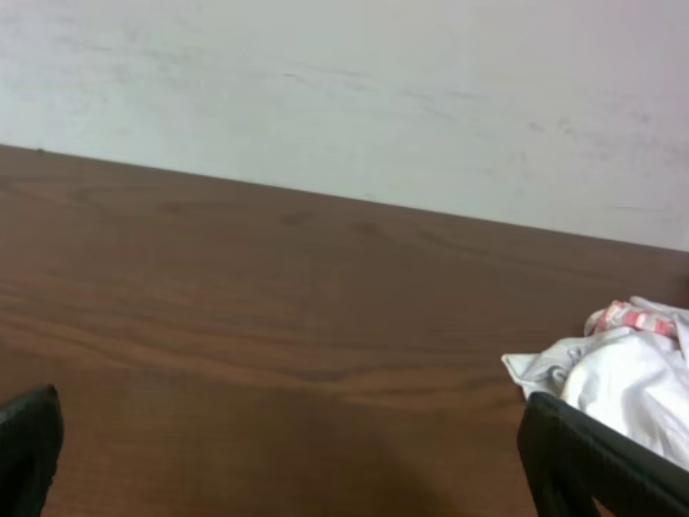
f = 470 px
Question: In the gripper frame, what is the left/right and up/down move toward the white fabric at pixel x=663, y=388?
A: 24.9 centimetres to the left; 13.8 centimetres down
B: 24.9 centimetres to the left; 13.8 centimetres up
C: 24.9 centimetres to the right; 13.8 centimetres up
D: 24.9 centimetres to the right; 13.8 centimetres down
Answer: D

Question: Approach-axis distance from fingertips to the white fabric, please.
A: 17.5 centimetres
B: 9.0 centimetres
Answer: A

